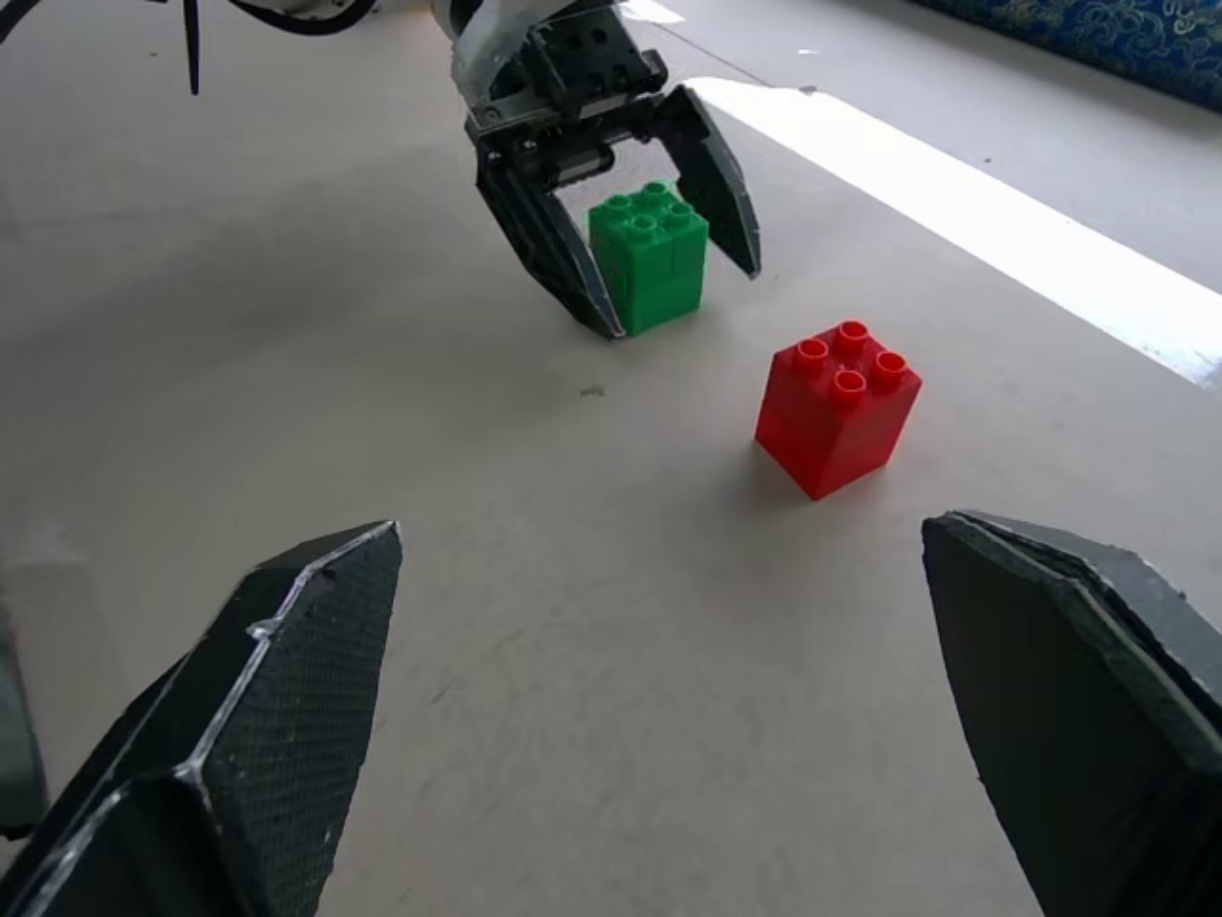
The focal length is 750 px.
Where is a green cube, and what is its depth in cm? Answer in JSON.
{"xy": [650, 253], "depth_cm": 24.4}
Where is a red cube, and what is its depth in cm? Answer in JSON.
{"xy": [837, 404], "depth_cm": 19.8}
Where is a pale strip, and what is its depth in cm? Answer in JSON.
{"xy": [957, 209], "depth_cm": 31.9}
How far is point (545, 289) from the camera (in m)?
0.283
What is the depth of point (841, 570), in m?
0.207
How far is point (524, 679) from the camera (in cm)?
18.7
